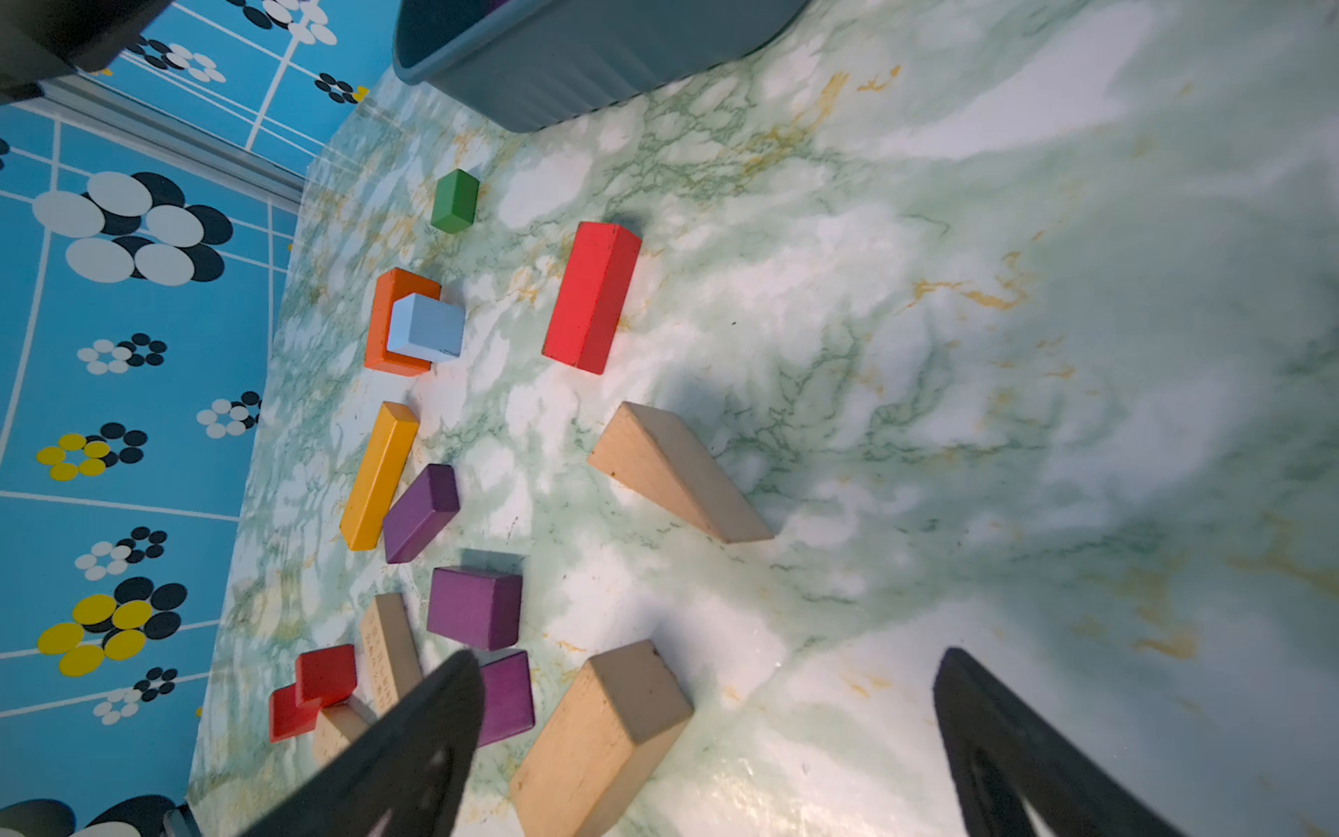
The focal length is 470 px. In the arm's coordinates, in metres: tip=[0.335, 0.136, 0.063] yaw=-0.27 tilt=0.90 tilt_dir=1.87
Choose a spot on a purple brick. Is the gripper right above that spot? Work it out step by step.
Purple brick: at (425, 507)
Where the gripper would land: (802, 634)
Offset right in the picture ≈ -0.213 m
Offset up in the picture ≈ 0.041 m
Picture right, in the arm's axes = (cos(yaw), sin(yaw)) = (cos(-0.27), sin(-0.27)) = (0.964, -0.267)
Picture up, in the arm's axes = (-sin(yaw), cos(yaw)) = (0.267, 0.964)
Move = offset right × picture right + offset up × picture up = -0.213 × (0.964, -0.267) + 0.041 × (0.267, 0.964) = (-0.194, 0.096) m
New position = tip + move = (0.335, 0.136) + (-0.194, 0.096) = (0.141, 0.232) m
Length of the move = √((-0.194)² + 0.096²) = 0.216 m
Lined up (within 0.02 m)? 0.216 ≥ 0.02, so no
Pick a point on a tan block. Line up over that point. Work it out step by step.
Tan block: at (648, 451)
Where the gripper would land: (802, 634)
Offset right in the picture ≈ -0.034 m
Offset up in the picture ≈ 0.050 m
Picture right, in the arm's axes = (cos(yaw), sin(yaw)) = (cos(-0.27), sin(-0.27)) = (0.964, -0.267)
Picture up, in the arm's axes = (-sin(yaw), cos(yaw)) = (0.267, 0.964)
Move = offset right × picture right + offset up × picture up = -0.034 × (0.964, -0.267) + 0.050 × (0.267, 0.964) = (-0.019, 0.057) m
New position = tip + move = (0.335, 0.136) + (-0.019, 0.057) = (0.316, 0.193) m
Length of the move = √((-0.019)² + 0.057²) = 0.060 m
Already lined up (within 0.02 m)? 0.060 ≥ 0.02, so no
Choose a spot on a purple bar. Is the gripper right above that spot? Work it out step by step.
Purple bar: at (509, 704)
Where the gripper would land: (802, 634)
Offset right in the picture ≈ -0.133 m
Offset up in the picture ≈ -0.039 m
Picture right, in the arm's axes = (cos(yaw), sin(yaw)) = (cos(-0.27), sin(-0.27)) = (0.964, -0.267)
Picture up, in the arm's axes = (-sin(yaw), cos(yaw)) = (0.267, 0.964)
Move = offset right × picture right + offset up × picture up = -0.133 × (0.964, -0.267) + (-0.039) × (0.267, 0.964) = (-0.139, -0.002) m
New position = tip + move = (0.335, 0.136) + (-0.139, -0.002) = (0.196, 0.134) m
Length of the move = √((-0.139)² + (-0.002)²) = 0.139 m
Lined up (within 0.02 m)? 0.139 ≥ 0.02, so no
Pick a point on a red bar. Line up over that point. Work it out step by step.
Red bar: at (607, 248)
Where the gripper would land: (802, 634)
Offset right in the picture ≈ -0.072 m
Offset up in the picture ≈ 0.137 m
Picture right, in the arm's axes = (cos(yaw), sin(yaw)) = (cos(-0.27), sin(-0.27)) = (0.964, -0.267)
Picture up, in the arm's axes = (-sin(yaw), cos(yaw)) = (0.267, 0.964)
Move = offset right × picture right + offset up × picture up = -0.072 × (0.964, -0.267) + 0.137 × (0.267, 0.964) = (-0.033, 0.151) m
New position = tip + move = (0.335, 0.136) + (-0.033, 0.151) = (0.302, 0.287) m
Length of the move = √((-0.033)² + 0.151²) = 0.155 m
Already lined up (within 0.02 m)? 0.155 ≥ 0.02, so no
